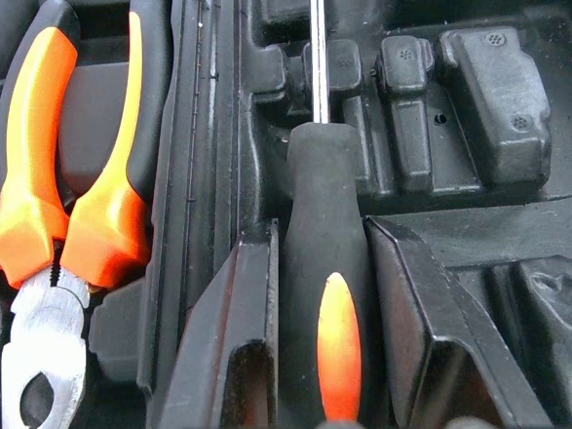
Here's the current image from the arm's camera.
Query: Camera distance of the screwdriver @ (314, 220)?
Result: approximately 8.2 cm
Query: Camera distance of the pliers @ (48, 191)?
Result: approximately 10.9 cm
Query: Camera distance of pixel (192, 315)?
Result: approximately 6.6 cm
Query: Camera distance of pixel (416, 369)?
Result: approximately 6.3 cm
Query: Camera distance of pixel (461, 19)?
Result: approximately 13.0 cm
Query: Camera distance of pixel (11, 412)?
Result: approximately 8.8 cm
